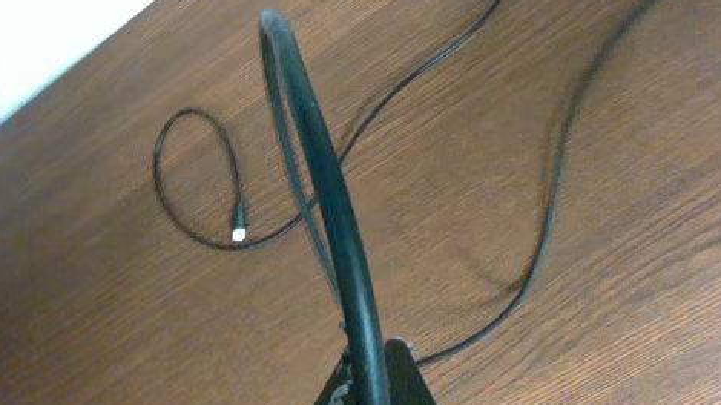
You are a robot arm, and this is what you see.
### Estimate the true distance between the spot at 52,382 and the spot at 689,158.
510 mm

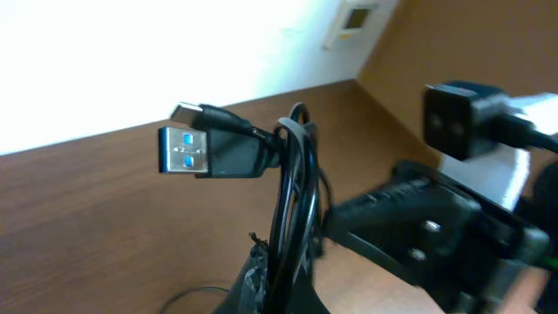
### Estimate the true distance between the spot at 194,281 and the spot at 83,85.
360 mm

